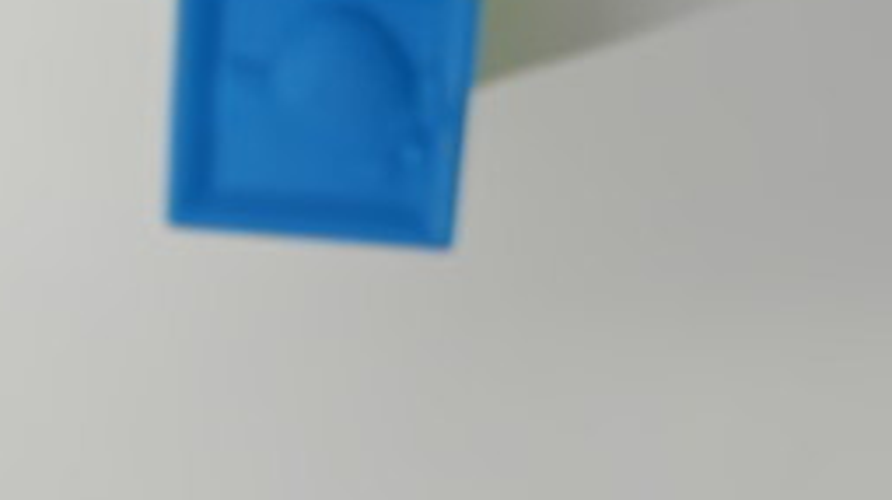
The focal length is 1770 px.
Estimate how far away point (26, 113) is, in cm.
42.8
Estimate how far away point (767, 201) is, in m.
0.43
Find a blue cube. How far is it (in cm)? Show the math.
Position in the image: (323, 85)
Opposite edges: (180, 66), (469, 83)
Size in the image = √((469 − 180)² + (83 − 66)²) = 289 px
True size ≈ 5.2 cm
Distance = focal length × true size / size in the image = 1770 × 5.2 / 289 = 31.8 cm
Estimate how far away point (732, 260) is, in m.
0.43
